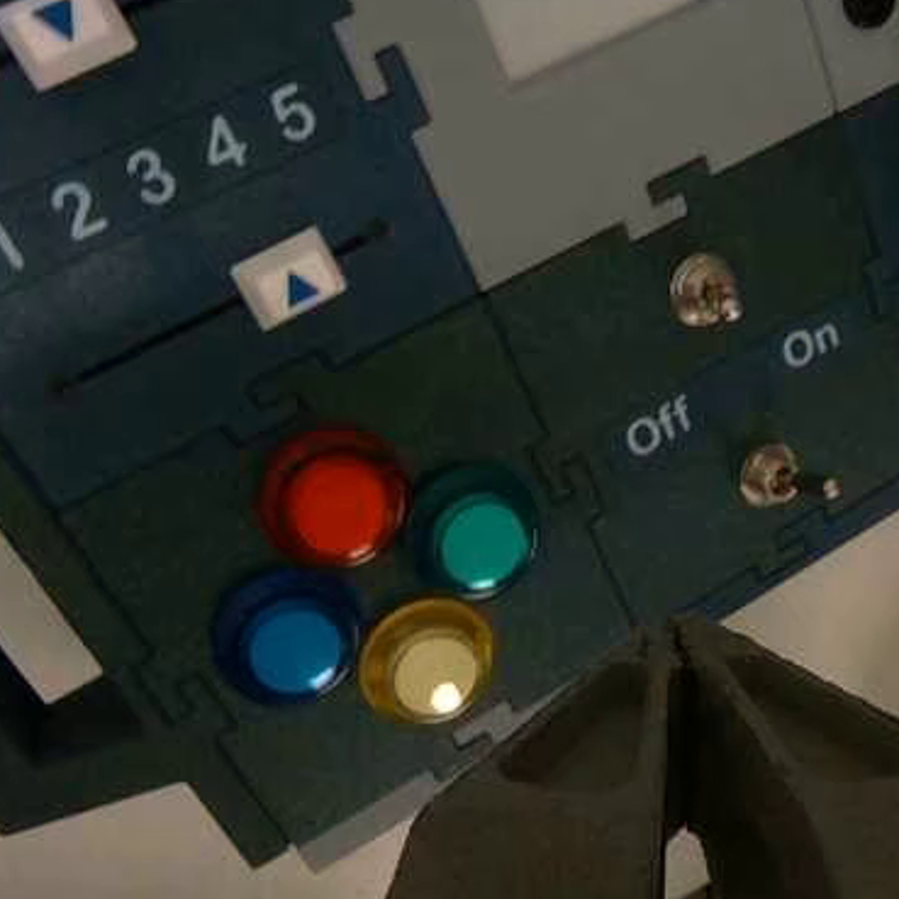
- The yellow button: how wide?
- 0.031 m.
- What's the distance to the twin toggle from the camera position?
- 0.252 m.
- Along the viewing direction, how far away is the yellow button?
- 0.249 m.
